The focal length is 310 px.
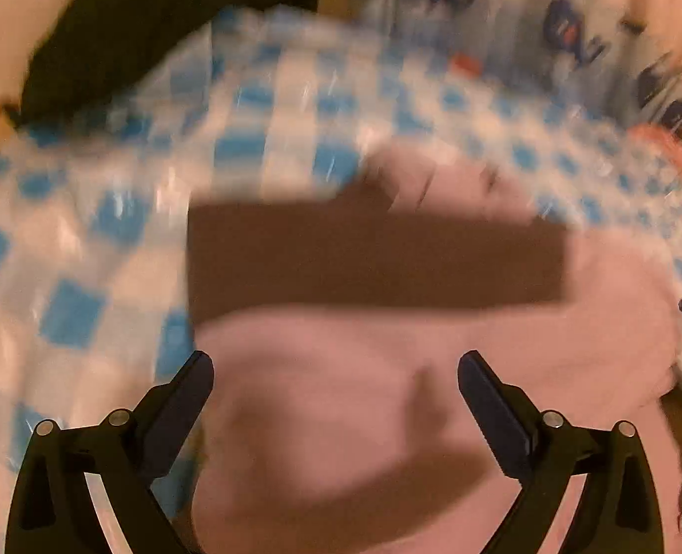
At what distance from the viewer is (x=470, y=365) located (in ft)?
0.35

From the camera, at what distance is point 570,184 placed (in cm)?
40.6

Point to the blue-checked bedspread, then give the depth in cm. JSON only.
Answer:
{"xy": [87, 242], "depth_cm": 21.2}

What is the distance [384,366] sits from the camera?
0.18 meters

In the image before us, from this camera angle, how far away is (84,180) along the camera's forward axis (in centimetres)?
22.6

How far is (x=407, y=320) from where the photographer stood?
0.20m

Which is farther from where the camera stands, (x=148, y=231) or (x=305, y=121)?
(x=305, y=121)

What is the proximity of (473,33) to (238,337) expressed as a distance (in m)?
0.88

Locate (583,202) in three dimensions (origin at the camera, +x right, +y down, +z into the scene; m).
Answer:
(0.410, -0.121, 0.387)

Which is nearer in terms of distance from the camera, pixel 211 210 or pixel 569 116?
pixel 211 210

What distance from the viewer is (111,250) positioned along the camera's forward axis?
0.741 ft

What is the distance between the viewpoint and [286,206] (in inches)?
9.06

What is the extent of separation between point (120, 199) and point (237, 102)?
0.21 meters

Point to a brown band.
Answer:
(376, 257)

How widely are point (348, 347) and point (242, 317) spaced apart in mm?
69

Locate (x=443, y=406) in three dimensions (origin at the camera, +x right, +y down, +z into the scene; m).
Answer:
(0.064, 0.080, 0.171)

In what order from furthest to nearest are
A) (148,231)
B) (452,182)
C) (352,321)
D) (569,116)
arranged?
1. (569,116)
2. (452,182)
3. (148,231)
4. (352,321)

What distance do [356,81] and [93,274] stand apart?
17.49 inches

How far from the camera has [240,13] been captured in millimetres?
335
